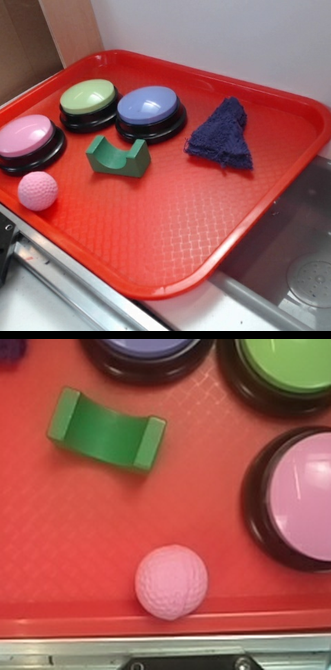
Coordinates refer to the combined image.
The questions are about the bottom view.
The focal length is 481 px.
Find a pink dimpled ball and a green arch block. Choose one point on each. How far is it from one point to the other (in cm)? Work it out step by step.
Pink dimpled ball: pixel (170, 583), depth ≈ 27.7 cm
Green arch block: pixel (103, 431), depth ≈ 29.1 cm
Difference in the image plane ≈ 9.9 cm
Depth difference = 29.1 - 27.7 = 1.4 cm
Total distance = sqrt(difference in the image plane^2 + depth difference^2) = sqrt(9.9^2 + 1.4^2) = 10.0 cm
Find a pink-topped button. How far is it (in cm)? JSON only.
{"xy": [330, 498], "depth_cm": 27.4}
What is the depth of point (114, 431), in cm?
29.1
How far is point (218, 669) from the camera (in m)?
0.28
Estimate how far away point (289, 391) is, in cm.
28.5
